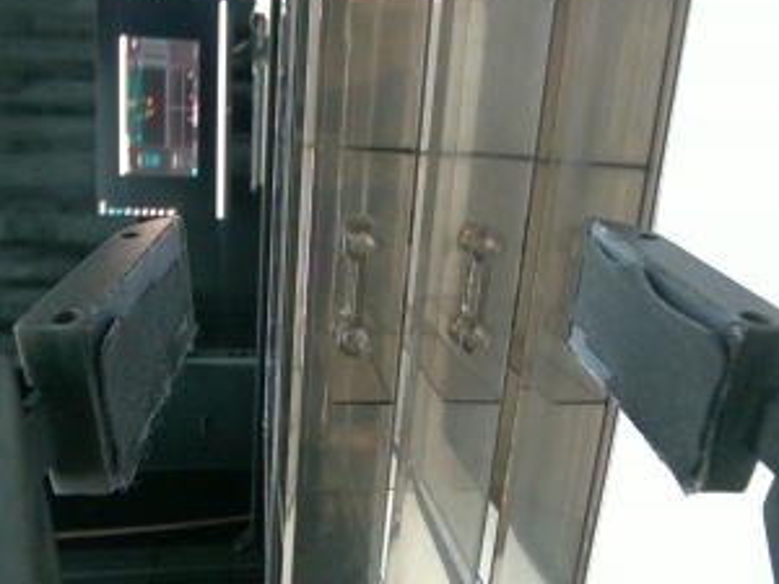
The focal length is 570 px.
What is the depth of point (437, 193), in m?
0.153
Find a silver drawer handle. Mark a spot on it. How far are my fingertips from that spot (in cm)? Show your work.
Where the fingertips would meet: pixel (393, 282), depth ≈ 11.2 cm
Silver drawer handle: pixel (479, 240), depth ≈ 15.8 cm
Forward = object depth - fingertip depth = 15.8 - 11.2 = 4.6 cm
Right of the fingertips ≈ 2.8 cm
Down from the fingertips ≈ -1.1 cm
Straight-line distance = sqrt(forward^2 + right^2 + down^2) = sqrt(4.6^2 + 2.8^2 + (-1.1)^2) = 5.5 cm
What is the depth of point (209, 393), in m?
1.635
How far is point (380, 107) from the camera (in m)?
0.147
